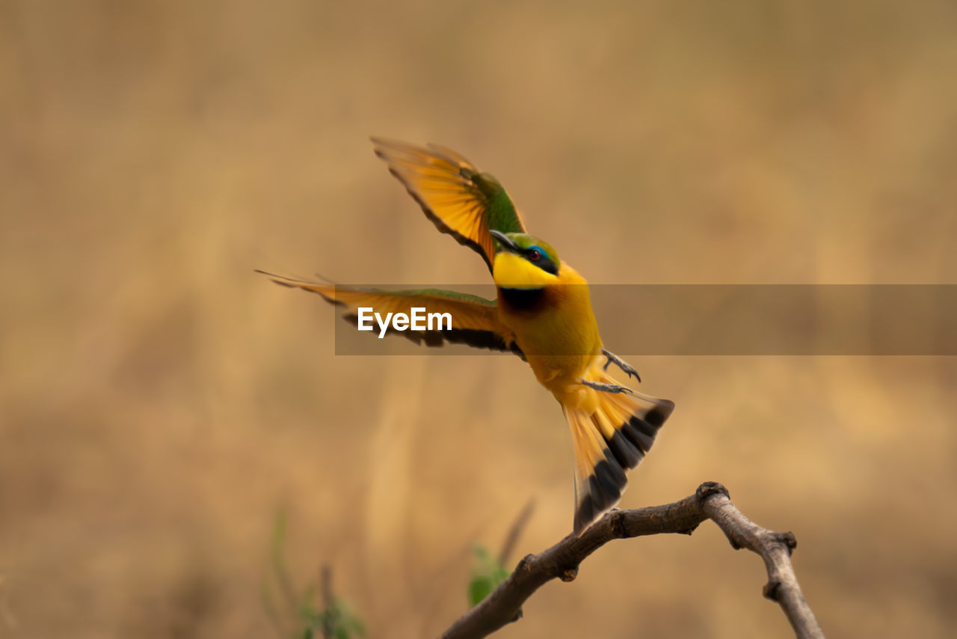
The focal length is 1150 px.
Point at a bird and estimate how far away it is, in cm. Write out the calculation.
Location: (519, 318)
Endpoints: (373, 137), (638, 462)
Span in pixels = sqrt((638 - 373)^2 + (462 - 137)^2) = 419 px
Physical span: about 13.5 cm
Depth = focal length * physical span / span in pixels = 1150 * 13.5 / 419 = 37.1 cm
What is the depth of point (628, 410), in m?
0.389
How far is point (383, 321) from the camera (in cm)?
36.5
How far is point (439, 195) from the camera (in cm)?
38.1
